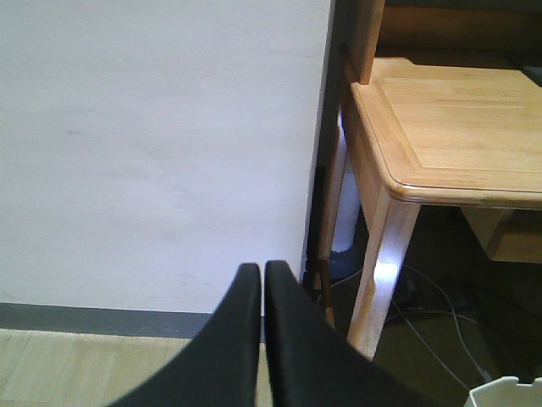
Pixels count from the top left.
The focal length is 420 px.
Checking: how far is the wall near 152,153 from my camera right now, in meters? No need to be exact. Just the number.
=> 0.81
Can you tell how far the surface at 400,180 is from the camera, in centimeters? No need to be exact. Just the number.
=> 49
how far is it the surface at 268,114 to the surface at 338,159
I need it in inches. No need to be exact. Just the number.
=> 13
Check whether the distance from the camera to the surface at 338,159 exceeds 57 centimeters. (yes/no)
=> Yes
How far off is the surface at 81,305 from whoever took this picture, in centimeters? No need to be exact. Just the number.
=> 109
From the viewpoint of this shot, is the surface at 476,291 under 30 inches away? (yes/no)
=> No
